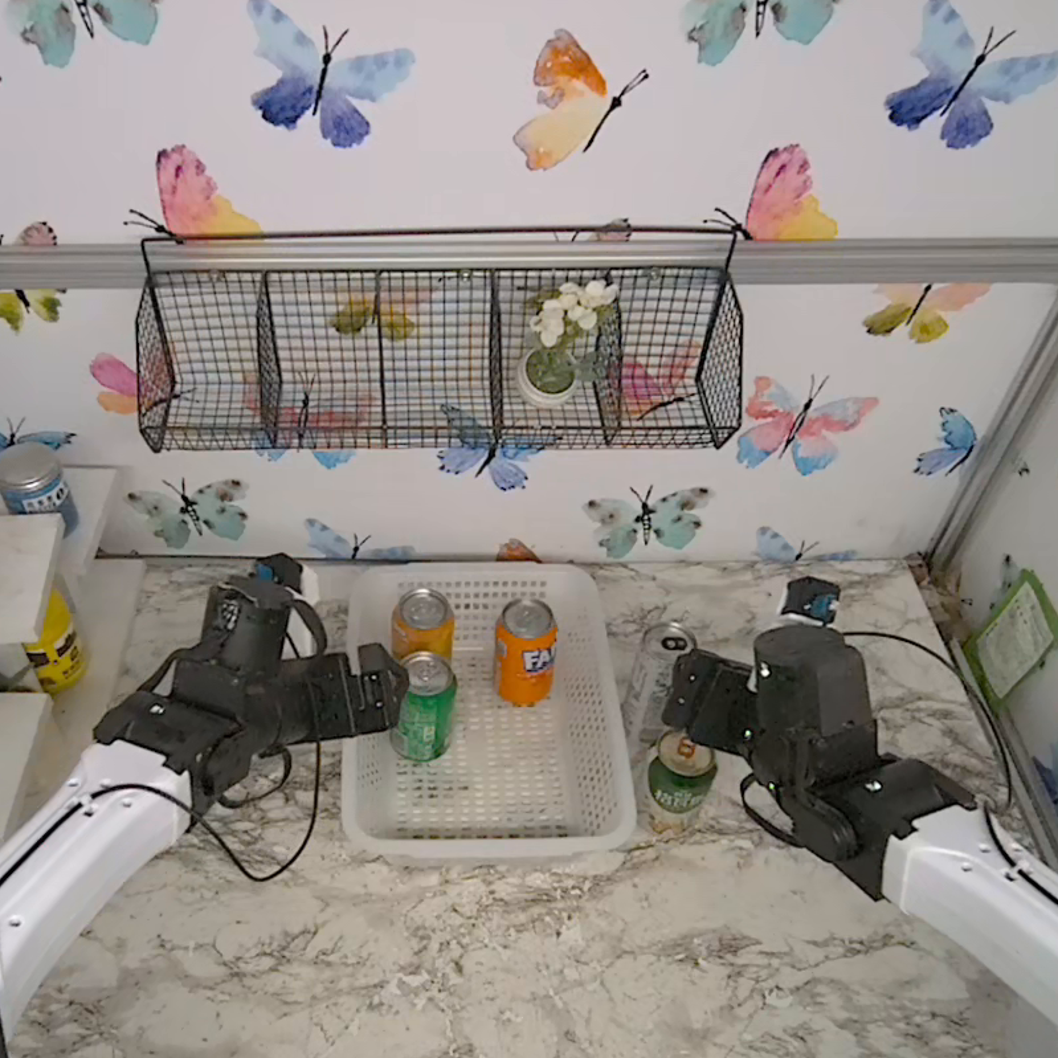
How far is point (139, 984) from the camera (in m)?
0.90
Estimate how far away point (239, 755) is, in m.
0.63
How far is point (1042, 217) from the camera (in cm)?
94.8
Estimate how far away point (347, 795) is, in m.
0.91
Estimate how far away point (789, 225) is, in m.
0.95
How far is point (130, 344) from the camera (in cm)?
90.2
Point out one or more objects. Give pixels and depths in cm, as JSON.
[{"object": "orange Fanta can", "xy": [526, 629], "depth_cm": 101.6}, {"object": "green framed card", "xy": [1025, 626], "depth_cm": 110.3}, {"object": "white stepped shelf unit", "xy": [80, 560], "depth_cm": 102.1}, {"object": "white flower vase", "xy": [570, 325], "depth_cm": 90.9}]
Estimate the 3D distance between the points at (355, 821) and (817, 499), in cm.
68.7
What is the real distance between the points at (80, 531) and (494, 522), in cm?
47.8
